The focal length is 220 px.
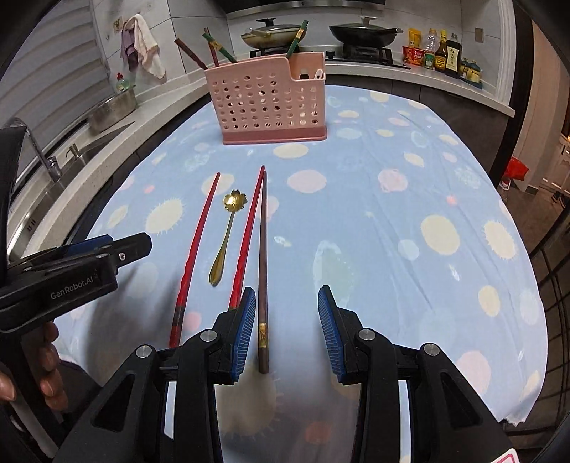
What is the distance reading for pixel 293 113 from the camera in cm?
30.2

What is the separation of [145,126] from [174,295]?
1.541 feet

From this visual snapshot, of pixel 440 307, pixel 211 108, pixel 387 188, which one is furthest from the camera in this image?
pixel 211 108

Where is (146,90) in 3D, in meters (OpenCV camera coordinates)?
(-0.655, -0.697, 0.703)

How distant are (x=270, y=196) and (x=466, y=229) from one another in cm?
24.3

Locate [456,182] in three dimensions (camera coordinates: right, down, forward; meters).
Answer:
(0.248, -0.083, 0.245)

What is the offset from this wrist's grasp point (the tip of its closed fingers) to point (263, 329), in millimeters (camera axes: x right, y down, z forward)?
(-19, 34, 32)

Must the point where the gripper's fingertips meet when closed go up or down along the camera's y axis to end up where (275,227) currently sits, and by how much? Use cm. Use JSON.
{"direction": "up", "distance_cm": 4.9}

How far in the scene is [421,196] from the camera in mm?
233

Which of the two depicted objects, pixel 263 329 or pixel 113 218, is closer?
pixel 263 329

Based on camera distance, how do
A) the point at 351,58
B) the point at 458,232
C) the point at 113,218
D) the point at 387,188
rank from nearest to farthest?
1. the point at 458,232
2. the point at 387,188
3. the point at 113,218
4. the point at 351,58

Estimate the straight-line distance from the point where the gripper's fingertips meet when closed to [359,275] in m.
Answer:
0.083

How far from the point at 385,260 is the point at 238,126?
1.004 ft

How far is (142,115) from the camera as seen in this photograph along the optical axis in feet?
1.651

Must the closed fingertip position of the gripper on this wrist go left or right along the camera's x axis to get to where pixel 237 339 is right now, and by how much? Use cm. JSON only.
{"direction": "left", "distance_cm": 2.0}

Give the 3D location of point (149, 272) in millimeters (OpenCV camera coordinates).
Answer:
(-152, 36, 210)

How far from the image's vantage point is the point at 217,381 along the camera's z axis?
2.51 inches

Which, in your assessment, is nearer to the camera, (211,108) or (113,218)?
(113,218)

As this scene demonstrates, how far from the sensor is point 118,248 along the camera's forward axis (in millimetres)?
117

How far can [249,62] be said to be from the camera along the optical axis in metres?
0.233

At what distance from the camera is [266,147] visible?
334 millimetres

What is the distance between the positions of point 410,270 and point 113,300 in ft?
1.040

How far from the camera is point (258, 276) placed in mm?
195

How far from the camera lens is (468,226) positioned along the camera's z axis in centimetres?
19.8

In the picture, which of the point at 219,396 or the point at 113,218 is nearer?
the point at 219,396

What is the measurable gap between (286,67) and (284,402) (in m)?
0.372

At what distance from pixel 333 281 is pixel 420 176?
20.3cm
